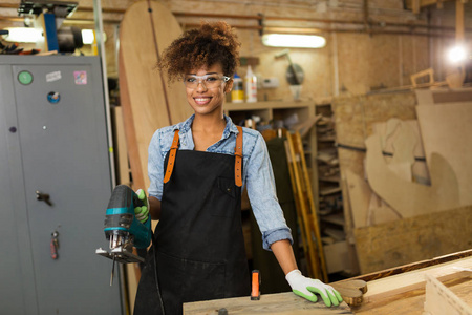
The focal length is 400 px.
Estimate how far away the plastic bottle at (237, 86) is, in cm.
346.1
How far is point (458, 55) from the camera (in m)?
4.590
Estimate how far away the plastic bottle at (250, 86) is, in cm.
356.1
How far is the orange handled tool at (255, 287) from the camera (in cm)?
129.2
